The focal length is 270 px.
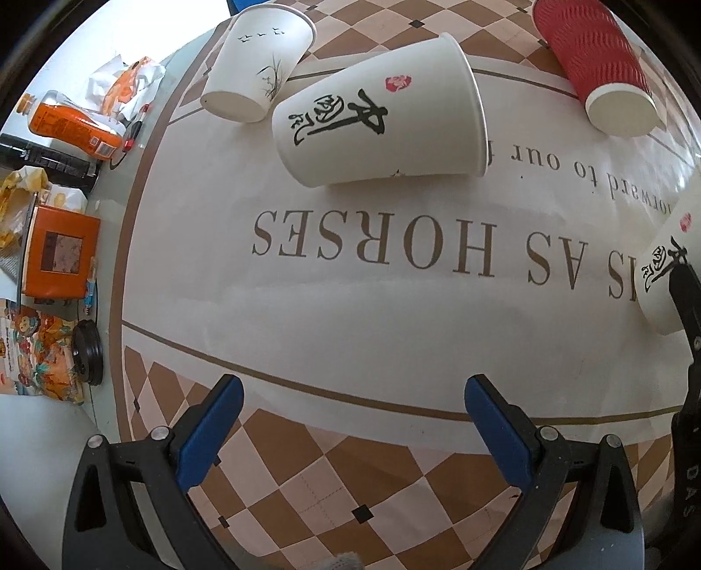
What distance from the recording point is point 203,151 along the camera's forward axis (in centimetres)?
18.7

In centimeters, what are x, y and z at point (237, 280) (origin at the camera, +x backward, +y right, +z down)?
(-16.6, -7.5, -1.1)

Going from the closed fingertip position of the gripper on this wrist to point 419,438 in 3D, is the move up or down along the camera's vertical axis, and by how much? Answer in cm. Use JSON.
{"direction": "down", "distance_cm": 4.3}

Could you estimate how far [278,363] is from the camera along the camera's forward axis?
0.155m

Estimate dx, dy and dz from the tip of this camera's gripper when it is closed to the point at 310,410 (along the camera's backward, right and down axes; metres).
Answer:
(-0.018, -0.024, 0.032)

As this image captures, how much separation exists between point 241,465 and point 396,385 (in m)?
0.135

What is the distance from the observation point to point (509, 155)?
0.407 ft

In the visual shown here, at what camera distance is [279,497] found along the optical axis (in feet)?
0.498

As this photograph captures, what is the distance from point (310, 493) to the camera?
0.479 ft

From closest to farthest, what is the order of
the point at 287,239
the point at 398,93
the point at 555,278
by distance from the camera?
the point at 398,93
the point at 555,278
the point at 287,239

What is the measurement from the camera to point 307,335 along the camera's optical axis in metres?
0.151

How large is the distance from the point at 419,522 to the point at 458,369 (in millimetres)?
111

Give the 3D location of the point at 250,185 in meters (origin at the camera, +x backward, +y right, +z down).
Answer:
(-0.168, -0.071, -0.079)

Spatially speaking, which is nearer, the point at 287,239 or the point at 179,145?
the point at 287,239

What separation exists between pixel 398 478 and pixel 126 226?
1.156ft

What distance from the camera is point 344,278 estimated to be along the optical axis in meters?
0.147

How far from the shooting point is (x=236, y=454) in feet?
0.532

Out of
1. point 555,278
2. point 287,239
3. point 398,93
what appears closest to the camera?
point 398,93

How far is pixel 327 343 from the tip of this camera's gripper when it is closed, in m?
0.024

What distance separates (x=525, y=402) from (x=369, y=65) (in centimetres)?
18.0

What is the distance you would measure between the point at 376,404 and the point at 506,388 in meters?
0.072

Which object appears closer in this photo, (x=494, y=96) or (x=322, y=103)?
(x=322, y=103)

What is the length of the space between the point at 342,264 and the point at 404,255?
0.112 ft

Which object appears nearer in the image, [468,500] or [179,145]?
[468,500]

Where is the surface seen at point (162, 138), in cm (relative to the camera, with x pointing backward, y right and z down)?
(-21.3, -21.9, -18.3)

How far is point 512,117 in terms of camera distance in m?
0.123

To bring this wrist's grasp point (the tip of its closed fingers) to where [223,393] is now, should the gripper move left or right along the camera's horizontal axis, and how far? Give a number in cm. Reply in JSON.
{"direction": "left", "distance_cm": 5.1}
